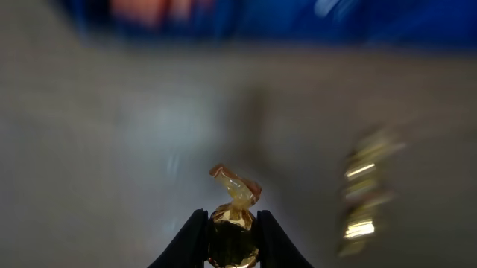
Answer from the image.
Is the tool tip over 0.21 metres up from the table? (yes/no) no
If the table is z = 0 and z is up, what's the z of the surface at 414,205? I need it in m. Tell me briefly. It's 0.000 metres up.
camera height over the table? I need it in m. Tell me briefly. It's 0.198 metres up.
